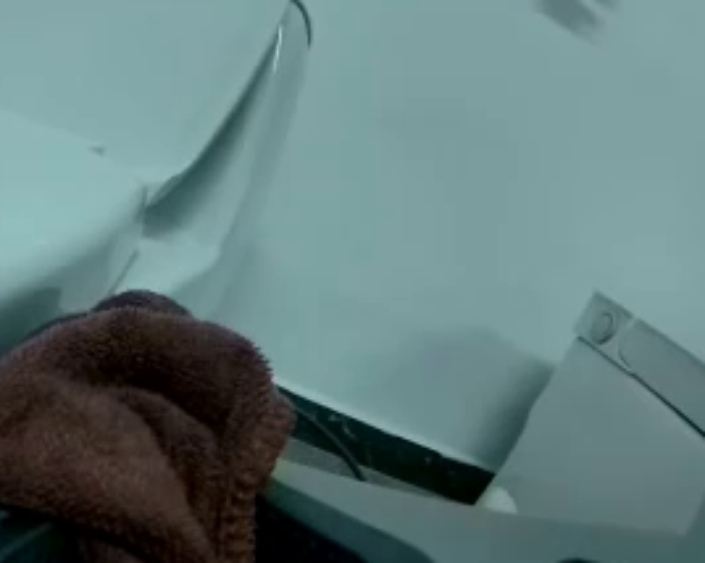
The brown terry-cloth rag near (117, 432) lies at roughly 7.3 cm from the camera.
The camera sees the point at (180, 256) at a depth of 23.1 cm.
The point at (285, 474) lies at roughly 9.6 cm from the camera.
